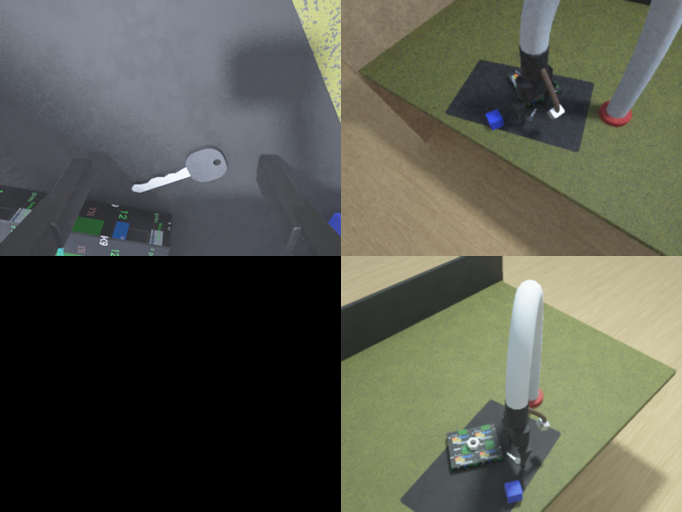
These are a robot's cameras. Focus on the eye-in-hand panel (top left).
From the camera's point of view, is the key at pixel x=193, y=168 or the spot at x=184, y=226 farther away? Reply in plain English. That's the spot at x=184, y=226.
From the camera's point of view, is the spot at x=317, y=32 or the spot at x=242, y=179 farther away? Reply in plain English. That's the spot at x=242, y=179.
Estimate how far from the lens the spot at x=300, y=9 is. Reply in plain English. I'd say 96mm.
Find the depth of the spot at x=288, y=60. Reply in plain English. It's roughly 105mm from the lens.
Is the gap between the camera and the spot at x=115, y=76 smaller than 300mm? Yes.
